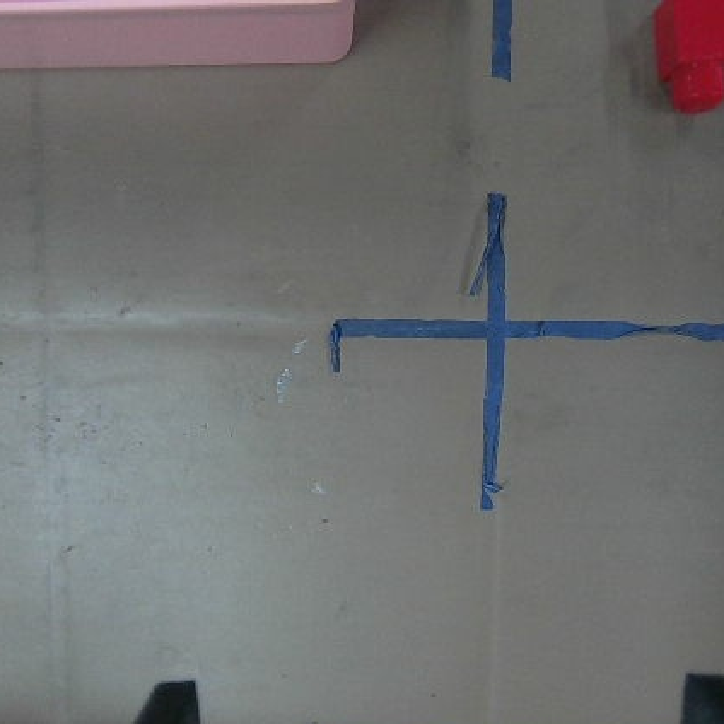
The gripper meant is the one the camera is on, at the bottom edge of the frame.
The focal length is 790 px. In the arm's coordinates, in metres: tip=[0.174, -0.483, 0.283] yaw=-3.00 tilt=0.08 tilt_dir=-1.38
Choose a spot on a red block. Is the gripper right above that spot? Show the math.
Red block: at (694, 29)
Where the gripper would land: (405, 499)
Offset right in the image ~ 0.145 m
Offset up in the image ~ 0.238 m
Image right, in the arm's axes = (cos(yaw), sin(yaw)) = (cos(-3.00), sin(-3.00)) = (-0.990, -0.141)
Image up, in the arm's axes = (-sin(yaw), cos(yaw)) = (0.141, -0.990)
Move = offset right * image right + offset up * image up = 0.145 * (-0.990, -0.141) + 0.238 * (0.141, -0.990) = (-0.110, -0.256) m
New position = tip + move = (0.174, -0.483) + (-0.110, -0.256) = (0.064, -0.739) m
Distance to move = sqrt((-0.110)**2 + (-0.256)**2) = 0.279 m
Lined up (within 0.02 m)? 0.279 >= 0.02, so no
